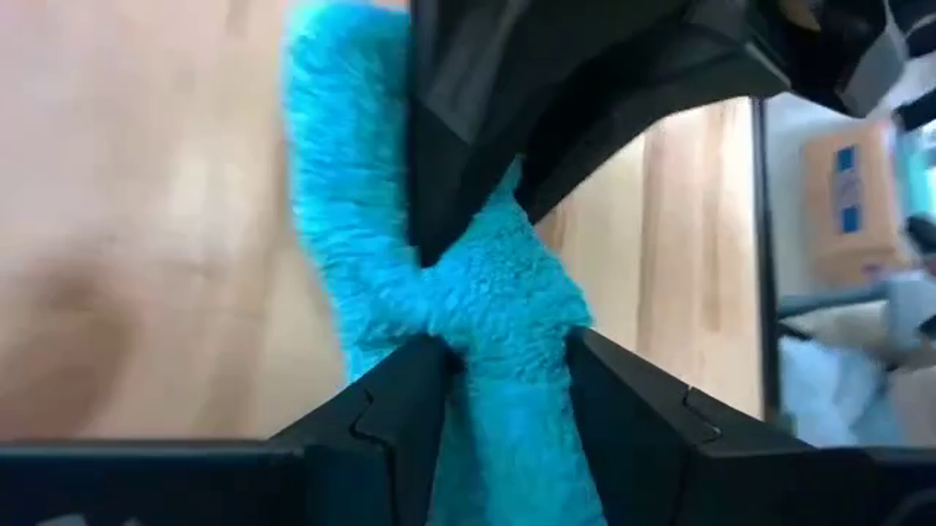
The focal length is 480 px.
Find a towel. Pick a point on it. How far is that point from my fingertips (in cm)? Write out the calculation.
Where the fingertips would meet: at (515, 349), depth ≈ 11.0 cm
Towel: at (495, 300), depth ≈ 10.4 cm
Ahead = object depth - fingertip depth = 10.4 - 11.0 = -0.6 cm
Right of the fingertips ≈ -0.5 cm
Down from the fingertips ≈ -1.2 cm
Total distance = √(ahead² + right² + down²) = √((-0.6)² + (-0.5)² + (-1.2)²) = 1.4 cm
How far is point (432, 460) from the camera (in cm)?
8.8
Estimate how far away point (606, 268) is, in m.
0.17
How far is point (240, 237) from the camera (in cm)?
10.2
